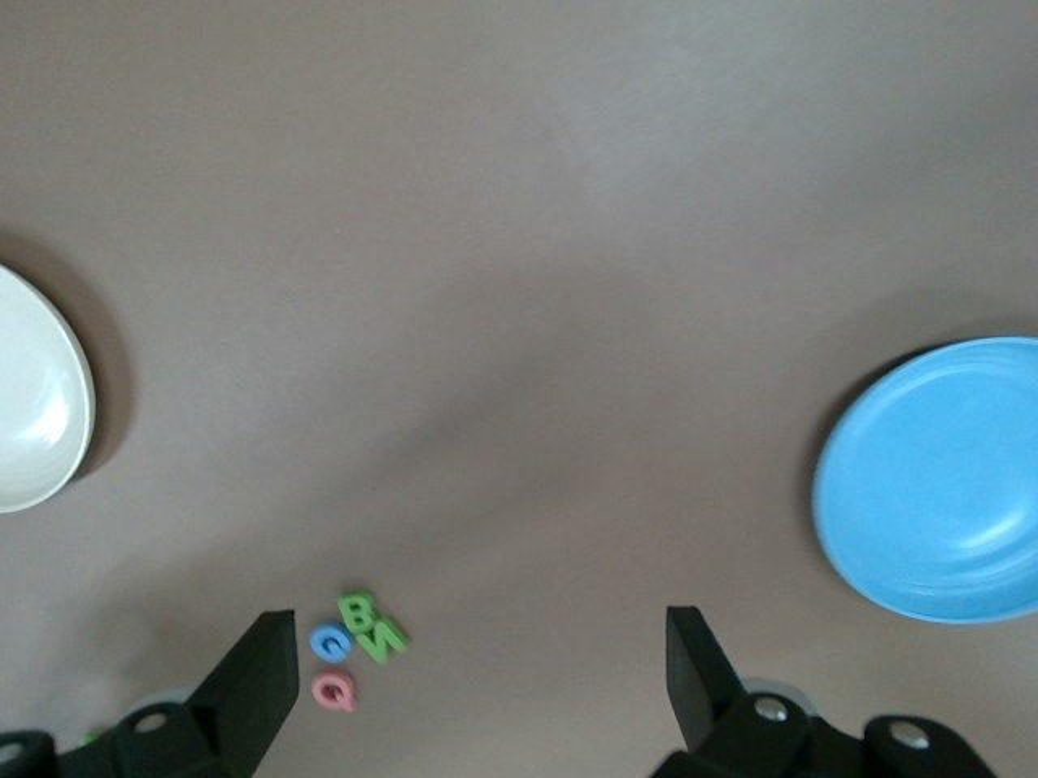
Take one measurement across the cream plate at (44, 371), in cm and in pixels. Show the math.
Real size ≈ 14.5 cm
Edge pixels: (47, 300), (47, 496)
Apparent size = 496 − 300 = 196 px
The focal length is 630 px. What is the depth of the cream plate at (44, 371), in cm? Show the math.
Depth = focal length × real size / apparent size = 630 × 14.5 / 196 = 46.6 cm
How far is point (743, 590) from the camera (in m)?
0.456
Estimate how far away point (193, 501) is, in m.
0.475
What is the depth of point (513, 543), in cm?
46.1
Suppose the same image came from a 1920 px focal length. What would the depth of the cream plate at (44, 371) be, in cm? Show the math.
Depth = focal length × real size / apparent size = 1920 × 14.5 / 196 = 142.0 cm
